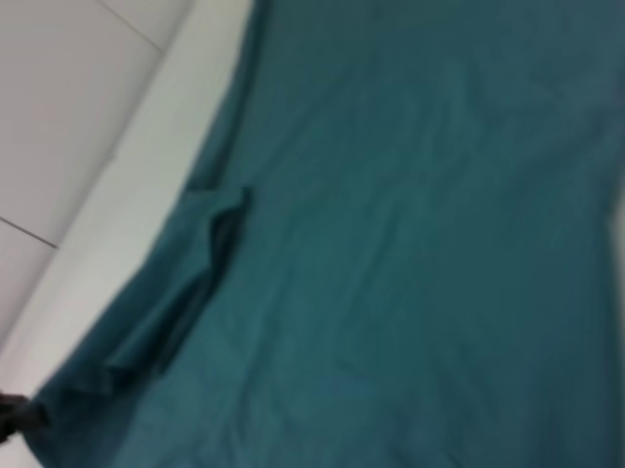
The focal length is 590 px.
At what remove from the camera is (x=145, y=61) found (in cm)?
100.2

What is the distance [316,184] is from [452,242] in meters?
0.16

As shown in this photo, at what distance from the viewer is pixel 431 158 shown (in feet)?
1.23

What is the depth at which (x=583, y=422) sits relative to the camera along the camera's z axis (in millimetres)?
239

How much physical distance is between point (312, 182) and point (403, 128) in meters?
0.09

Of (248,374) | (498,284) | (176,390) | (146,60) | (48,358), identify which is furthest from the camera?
(146,60)

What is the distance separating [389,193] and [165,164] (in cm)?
42.1

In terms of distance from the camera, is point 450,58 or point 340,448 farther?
point 450,58

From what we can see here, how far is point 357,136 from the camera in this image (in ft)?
1.48

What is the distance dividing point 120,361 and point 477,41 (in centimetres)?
38.1

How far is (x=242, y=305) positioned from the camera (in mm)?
449

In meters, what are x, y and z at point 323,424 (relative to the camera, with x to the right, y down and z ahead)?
(0.003, 0.106, 0.336)

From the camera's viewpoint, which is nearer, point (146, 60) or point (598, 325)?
point (598, 325)

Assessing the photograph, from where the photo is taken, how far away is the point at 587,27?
33.5 centimetres

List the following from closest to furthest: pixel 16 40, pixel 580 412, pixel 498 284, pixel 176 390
pixel 580 412
pixel 498 284
pixel 176 390
pixel 16 40

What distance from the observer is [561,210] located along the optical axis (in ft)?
0.95

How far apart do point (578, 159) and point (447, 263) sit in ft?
0.28

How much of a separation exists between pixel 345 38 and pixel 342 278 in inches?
10.74

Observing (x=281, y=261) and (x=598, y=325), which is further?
(x=281, y=261)

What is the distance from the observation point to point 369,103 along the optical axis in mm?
464

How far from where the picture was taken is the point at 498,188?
32.3cm

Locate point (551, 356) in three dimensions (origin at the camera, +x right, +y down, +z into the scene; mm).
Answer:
(102, 52, 261)

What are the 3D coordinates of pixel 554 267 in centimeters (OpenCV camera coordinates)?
(11.0, 1.4, 27.9)
